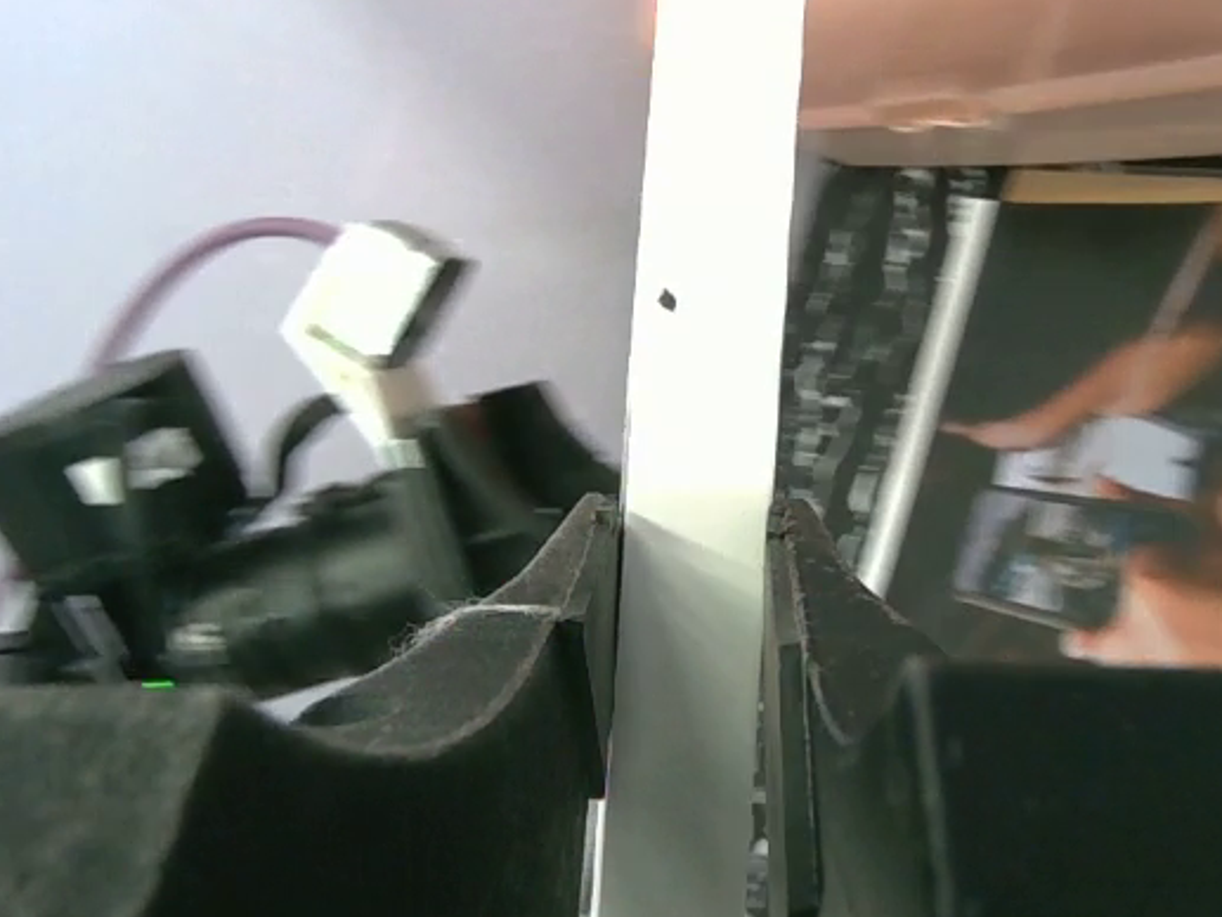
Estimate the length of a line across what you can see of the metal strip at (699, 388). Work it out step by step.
True size ≈ 2.0 cm
Edges: (629, 384), (776, 394)
Size in pixels = √((776 − 629)² + (394 − 384)²) = 147 px
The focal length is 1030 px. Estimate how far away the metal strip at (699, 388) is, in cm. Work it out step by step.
Distance = focal length × true size / size in pixels = 1030 × 2.0 / 147 = 14.0 cm
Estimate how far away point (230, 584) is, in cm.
31.9
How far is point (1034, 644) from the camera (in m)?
0.553
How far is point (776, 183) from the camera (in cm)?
14.2
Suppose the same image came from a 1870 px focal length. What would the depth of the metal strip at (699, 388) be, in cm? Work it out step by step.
Distance = focal length × true size / size in pixels = 1870 × 2.0 / 147 = 25.4 cm
